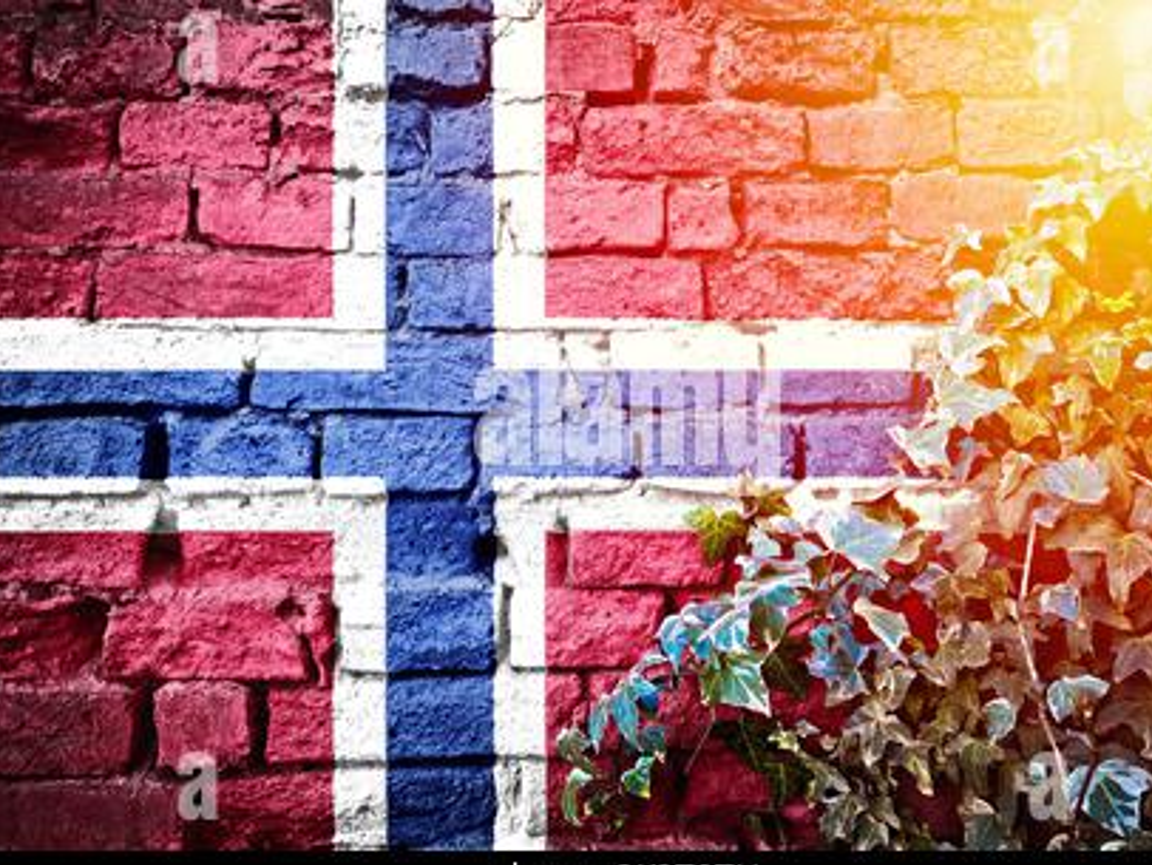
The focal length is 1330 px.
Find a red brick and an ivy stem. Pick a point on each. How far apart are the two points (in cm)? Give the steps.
Red brick: pixel (214, 287), depth: about 144.2 cm
Ivy stem: pixel (1031, 656), depth: about 134.6 cm
Gap across the image: about 93.6 cm
Depth gap = 144.2 - 134.6 = 9.6 cm
Total distance = sqrt(gap across the image^2 + depth gap^2) = sqrt(93.6^2 + 9.6^2) = 94.1 cm
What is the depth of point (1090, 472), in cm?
134.0
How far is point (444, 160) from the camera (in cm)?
145.2
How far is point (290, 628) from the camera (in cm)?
144.1
